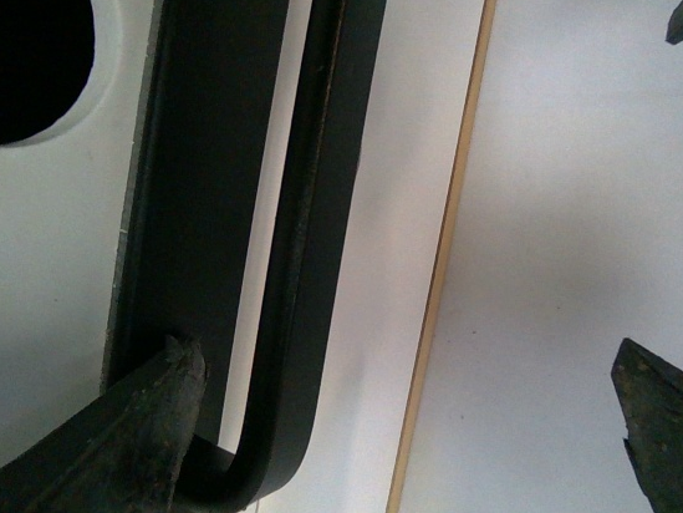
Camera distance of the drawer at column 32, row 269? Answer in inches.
3.2 inches

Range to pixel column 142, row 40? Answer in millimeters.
91 millimeters

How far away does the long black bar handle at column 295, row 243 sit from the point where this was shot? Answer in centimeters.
8.1 centimeters

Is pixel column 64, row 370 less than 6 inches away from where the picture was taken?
Yes

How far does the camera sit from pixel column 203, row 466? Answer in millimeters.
92 millimeters

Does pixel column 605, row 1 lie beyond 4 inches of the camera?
Yes

